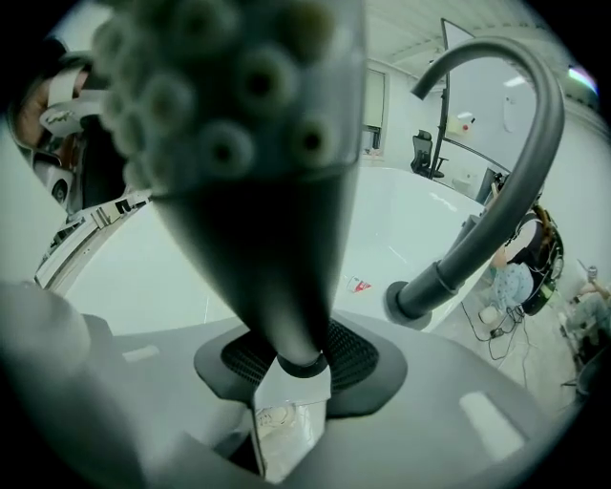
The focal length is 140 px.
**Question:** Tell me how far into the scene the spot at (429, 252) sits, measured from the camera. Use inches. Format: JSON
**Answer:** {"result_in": 25.5}

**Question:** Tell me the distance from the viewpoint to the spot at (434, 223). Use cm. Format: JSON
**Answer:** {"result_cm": 59.5}

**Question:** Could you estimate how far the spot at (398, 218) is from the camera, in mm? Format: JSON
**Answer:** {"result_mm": 787}

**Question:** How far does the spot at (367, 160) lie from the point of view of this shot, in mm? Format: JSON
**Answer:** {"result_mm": 3036}

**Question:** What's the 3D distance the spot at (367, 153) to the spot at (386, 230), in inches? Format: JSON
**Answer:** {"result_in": 121.5}

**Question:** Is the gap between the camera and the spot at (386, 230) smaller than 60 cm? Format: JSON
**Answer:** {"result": false}

